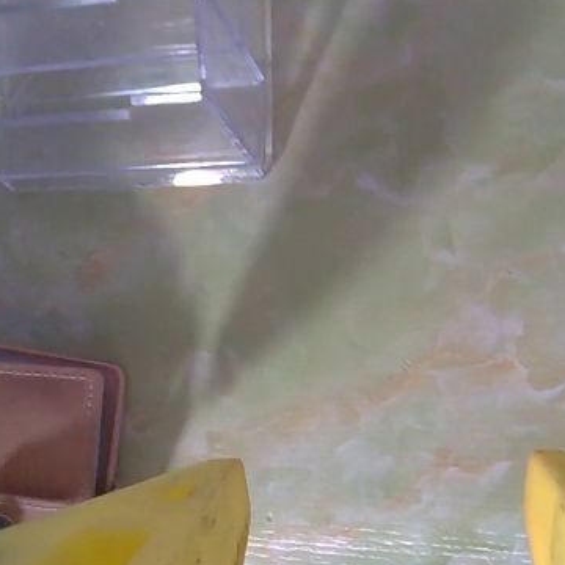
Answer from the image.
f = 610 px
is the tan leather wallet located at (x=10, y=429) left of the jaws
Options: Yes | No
Yes
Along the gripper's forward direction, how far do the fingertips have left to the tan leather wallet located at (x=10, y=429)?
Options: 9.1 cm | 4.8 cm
9.1 cm
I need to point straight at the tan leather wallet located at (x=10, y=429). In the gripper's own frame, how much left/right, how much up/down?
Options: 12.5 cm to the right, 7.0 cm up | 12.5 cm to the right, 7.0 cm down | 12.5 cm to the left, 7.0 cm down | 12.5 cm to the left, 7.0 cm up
12.5 cm to the left, 7.0 cm down
